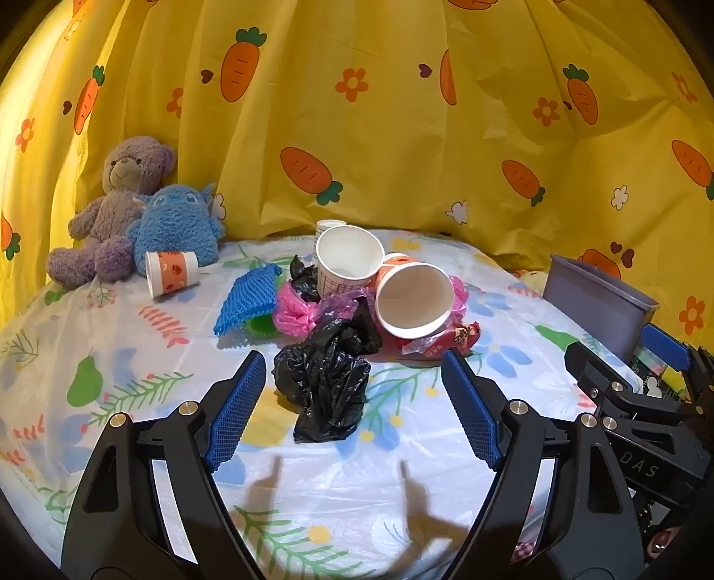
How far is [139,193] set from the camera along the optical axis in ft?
1.45

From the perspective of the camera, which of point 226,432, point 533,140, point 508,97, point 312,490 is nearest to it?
point 226,432

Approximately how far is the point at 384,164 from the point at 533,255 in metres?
0.53

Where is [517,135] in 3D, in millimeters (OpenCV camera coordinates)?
(434, -395, 543)

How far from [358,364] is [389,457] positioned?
77mm

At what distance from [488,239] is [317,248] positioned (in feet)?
1.83

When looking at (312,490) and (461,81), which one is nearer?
(312,490)

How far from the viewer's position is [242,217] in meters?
0.50

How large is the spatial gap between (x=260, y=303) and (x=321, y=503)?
0.19 m

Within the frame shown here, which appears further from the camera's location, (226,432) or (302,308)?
(302,308)

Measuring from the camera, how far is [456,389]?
0.317 ft

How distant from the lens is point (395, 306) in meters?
0.25

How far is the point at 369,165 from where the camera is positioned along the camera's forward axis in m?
0.55

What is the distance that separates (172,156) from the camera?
0.49 metres

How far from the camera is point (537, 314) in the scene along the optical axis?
14.27 inches

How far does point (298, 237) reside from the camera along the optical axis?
57.6cm

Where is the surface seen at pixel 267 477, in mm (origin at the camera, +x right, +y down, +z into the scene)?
(-58, 132, 145)
